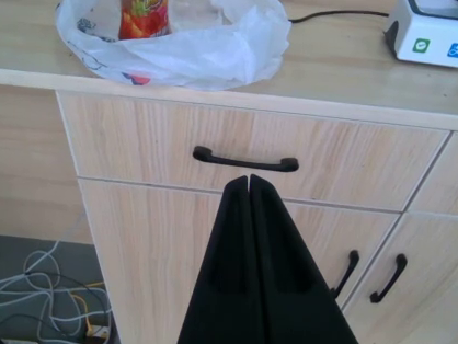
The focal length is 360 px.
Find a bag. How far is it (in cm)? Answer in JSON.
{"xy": [202, 47], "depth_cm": 32.1}
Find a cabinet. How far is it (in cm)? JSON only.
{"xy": [147, 250], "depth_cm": 58.4}
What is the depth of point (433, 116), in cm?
39.6
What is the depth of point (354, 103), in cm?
39.3
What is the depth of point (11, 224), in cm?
129.2
